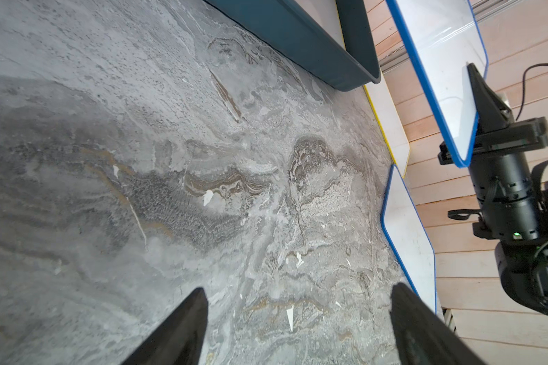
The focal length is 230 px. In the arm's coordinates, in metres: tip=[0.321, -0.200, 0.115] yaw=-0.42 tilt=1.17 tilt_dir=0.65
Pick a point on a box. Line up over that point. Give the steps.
Box: at (279, 20)
Going straight down, the gripper lands at: (185, 291)
Error right in the image ≈ 0.024 m
Error up in the image ≈ 0.241 m
Image right, in the arm's axes = (cos(yaw), sin(yaw)) = (cos(-0.42), sin(-0.42)) = (0.913, -0.408)
Image up, in the arm's axes = (-sin(yaw), cos(yaw)) = (0.408, 0.913)
Move = error right × image right + error up × image up = 0.024 × (0.913, -0.408) + 0.241 × (0.408, 0.913) = (0.120, 0.210) m
Goal = tip + move = (0.321, -0.200) + (0.120, 0.210) = (0.441, 0.010) m
Distance to move = √(0.120² + 0.210²) = 0.242 m
Lined up before the move (within 0.02 m)? 0.242 ≥ 0.02, so no
